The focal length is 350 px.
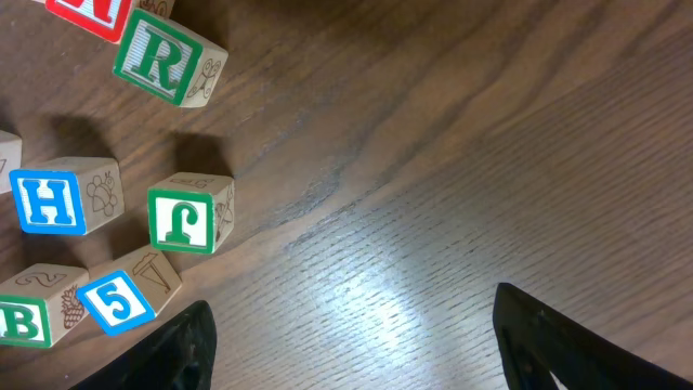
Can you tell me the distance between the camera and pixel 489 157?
0.18m

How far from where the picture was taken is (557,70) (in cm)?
16.7

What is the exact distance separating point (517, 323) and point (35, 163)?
9.05 inches

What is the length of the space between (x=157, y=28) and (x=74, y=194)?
0.271 ft

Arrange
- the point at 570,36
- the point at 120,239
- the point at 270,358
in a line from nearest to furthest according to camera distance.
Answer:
the point at 570,36 → the point at 120,239 → the point at 270,358

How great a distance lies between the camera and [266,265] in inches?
7.83

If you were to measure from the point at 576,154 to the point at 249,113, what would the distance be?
0.17 m

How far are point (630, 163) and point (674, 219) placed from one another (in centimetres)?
4.3

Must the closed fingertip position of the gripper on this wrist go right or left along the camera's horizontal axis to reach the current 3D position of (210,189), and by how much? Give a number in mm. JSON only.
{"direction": "left", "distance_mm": 61}

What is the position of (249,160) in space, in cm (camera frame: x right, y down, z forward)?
(-4.8, -1.7, 18.1)

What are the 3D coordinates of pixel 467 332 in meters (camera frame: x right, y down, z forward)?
(0.075, 0.084, 0.211)

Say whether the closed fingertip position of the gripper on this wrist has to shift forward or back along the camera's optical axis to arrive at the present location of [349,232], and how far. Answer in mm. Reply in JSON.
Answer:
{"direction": "forward", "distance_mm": 97}

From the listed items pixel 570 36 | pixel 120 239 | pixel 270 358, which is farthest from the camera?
pixel 270 358

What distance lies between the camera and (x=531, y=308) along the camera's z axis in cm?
7.7

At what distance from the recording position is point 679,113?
172mm

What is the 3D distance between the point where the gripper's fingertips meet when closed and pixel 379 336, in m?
0.13

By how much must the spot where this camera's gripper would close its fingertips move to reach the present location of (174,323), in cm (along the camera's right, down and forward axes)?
(-3.8, -0.5, -1.6)

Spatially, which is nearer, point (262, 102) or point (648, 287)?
point (262, 102)

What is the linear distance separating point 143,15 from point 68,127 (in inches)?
3.27

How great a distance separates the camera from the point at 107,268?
0.593ft

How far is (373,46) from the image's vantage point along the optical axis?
165 millimetres

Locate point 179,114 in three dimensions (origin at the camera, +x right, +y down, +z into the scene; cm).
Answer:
(-8.2, -3.9, 17.4)

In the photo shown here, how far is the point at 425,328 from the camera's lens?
21.0 centimetres

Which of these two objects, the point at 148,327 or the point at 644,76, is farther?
the point at 148,327

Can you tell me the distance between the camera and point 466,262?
0.647 ft

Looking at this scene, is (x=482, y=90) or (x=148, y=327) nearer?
(x=482, y=90)

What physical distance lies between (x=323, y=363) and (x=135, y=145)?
166mm
